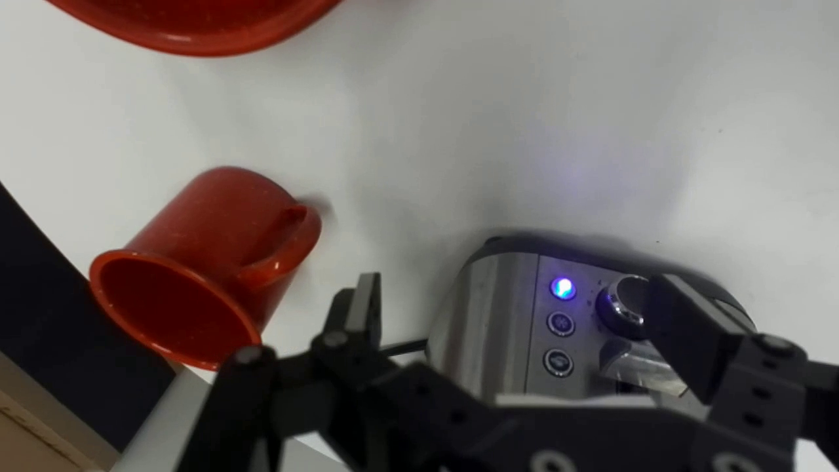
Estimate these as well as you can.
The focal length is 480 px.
If motion from the red mug's position to the knob's position continued one more equal step, would it end up to the right or left of the knob? Right.
If something were placed exactly halfway between the knob and the red mug, would it appear to the left of the knob? Yes.
